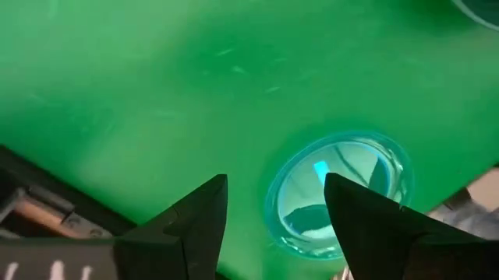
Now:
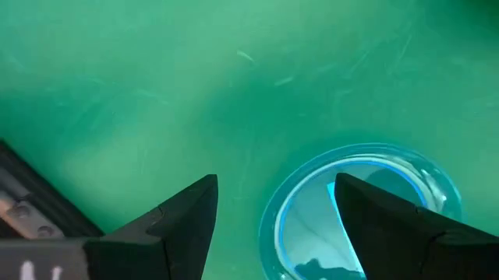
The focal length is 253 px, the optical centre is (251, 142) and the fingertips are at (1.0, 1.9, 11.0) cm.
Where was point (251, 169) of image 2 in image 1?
[251, 160]
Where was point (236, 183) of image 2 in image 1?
[240, 172]
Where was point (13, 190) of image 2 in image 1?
[58, 205]
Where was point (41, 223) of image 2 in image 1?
[91, 228]
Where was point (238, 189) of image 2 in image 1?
[242, 175]
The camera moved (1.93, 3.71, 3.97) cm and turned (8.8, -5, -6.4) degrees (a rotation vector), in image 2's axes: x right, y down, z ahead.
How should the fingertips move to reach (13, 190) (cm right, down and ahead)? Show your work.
Same point in image 1: (58, 205)
Lens distortion: small
With the camera's turn undone = (58, 205) rotated by (-8.8, 5, 6.4) degrees = (76, 222)
Shift in x = 76 − 13 = 63 px
Pixels from centre = 76 − 251 = -175 px
Depth = (focal length × move right − pixels from centre × move ahead) ÷ shift = (253 × 1.93 − (-175) × 3.97) ÷ 63 = (488.29 − (-694.75)) ÷ 63 = 1183.04 ÷ 63 = 18.8 cm
Right of the camera ≈ -17.9 cm
Down from the camera ≈ 3.6 cm
Offset = (right, down, depth) − fingertips = (-17.9, 3.6, 18.8) − (1.0, 1.9, 11.0) = (-18.9, 1.7, 7.8) cm
Between the fingers? no
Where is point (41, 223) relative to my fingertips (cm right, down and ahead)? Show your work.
Same point in image 1: (91, 228)
Lens distortion: small
With the camera's turn undone = (91, 228) rotated by (-8.8, 5, 6.4) degrees = (101, 250)
Shift in x = 101 − 41 = 60 px
Pixels from centre = 101 − 251 = -150 px
Depth = (focal length × move right − pixels from centre × move ahead) ÷ shift = (253 × 1.93 − (-150) × 3.97) ÷ 60 = (488.29 − (-595.5)) ÷ 60 = 1083.79 ÷ 60 = 18.1 cm
Right of the camera ≈ -15.2 cm
Down from the camera ≈ 5.9 cm
Offset = (right, down, depth) − fingertips = (-15.2, 5.9, 18.1) − (1.0, 1.9, 11.0) = (-16.2, 4.0, 7.1) cm
Between the fingers? no
